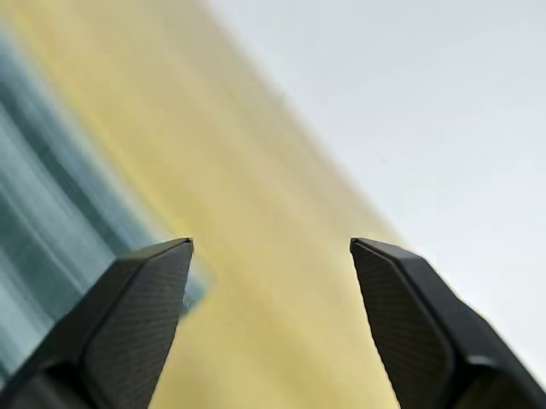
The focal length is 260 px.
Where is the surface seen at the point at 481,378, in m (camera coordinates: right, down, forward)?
(0.038, 0.029, 0.047)

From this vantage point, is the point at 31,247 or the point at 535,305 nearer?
the point at 31,247

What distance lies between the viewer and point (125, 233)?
0.484ft

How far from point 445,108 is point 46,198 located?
0.590 metres

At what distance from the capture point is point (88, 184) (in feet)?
0.487

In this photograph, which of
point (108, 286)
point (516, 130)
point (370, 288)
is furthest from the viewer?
point (516, 130)

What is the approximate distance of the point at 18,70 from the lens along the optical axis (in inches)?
6.27

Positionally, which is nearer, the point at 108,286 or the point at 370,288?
the point at 108,286

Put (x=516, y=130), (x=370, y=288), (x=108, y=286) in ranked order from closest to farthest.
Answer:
(x=108, y=286), (x=370, y=288), (x=516, y=130)

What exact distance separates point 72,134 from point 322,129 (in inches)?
19.69

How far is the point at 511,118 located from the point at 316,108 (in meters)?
0.348

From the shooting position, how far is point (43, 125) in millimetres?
150

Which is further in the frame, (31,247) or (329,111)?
(329,111)

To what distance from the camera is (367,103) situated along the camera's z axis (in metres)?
0.522

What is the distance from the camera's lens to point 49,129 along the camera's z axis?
152mm

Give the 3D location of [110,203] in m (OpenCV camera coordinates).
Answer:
(-0.094, -0.010, 0.151)

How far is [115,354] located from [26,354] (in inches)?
2.85

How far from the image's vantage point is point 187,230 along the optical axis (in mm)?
182

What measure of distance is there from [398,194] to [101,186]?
54.8 cm

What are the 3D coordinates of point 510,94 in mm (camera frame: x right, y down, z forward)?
(409, -216, 439)

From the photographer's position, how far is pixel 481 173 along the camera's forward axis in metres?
0.490

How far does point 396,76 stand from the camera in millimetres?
489
